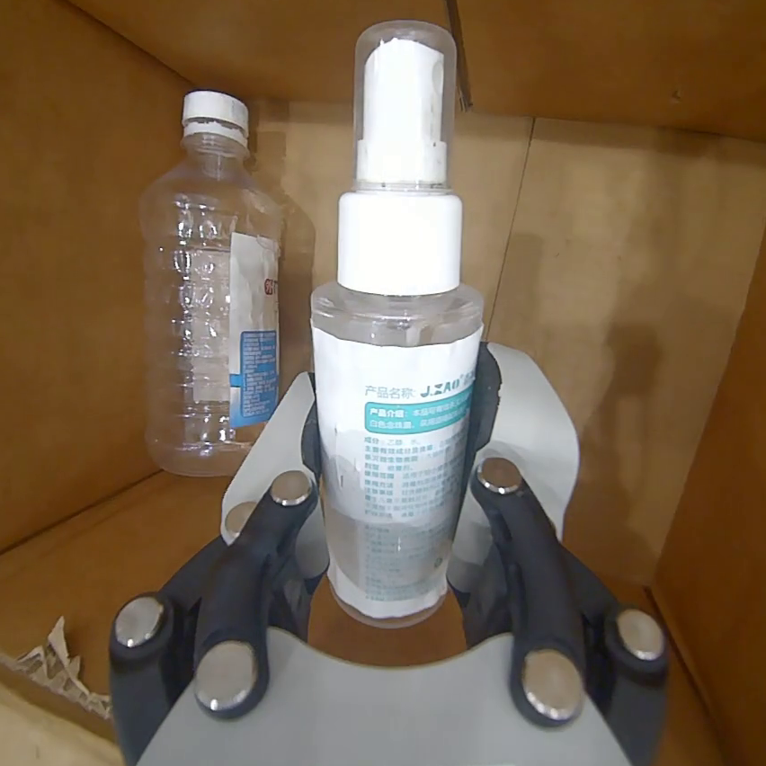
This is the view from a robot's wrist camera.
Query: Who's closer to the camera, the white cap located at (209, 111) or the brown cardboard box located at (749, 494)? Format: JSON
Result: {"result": "brown cardboard box"}
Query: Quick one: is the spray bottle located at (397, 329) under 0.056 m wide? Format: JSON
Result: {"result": true}
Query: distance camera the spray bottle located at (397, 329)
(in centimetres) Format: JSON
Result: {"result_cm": 8.4}
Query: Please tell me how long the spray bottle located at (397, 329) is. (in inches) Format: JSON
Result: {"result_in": 5.5}
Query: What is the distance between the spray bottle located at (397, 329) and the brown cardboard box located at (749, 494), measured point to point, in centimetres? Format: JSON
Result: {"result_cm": 16.7}
